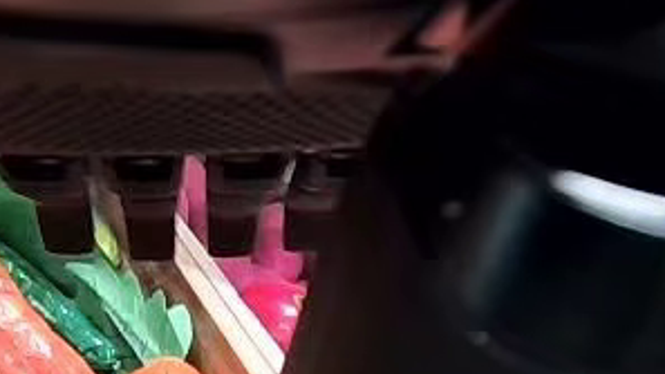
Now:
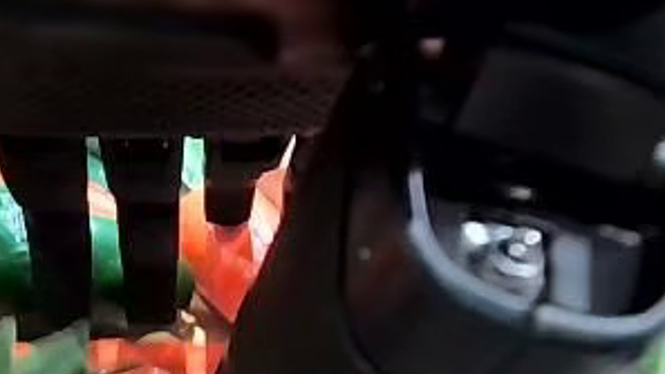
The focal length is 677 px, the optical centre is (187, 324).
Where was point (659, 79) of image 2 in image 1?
on the gripper
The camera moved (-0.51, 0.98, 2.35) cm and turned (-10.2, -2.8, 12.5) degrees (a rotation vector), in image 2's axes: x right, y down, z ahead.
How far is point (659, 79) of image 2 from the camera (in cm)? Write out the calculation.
In image 1: it moves with the camera, so can't triangulate
Depth ≈ 5.4 cm
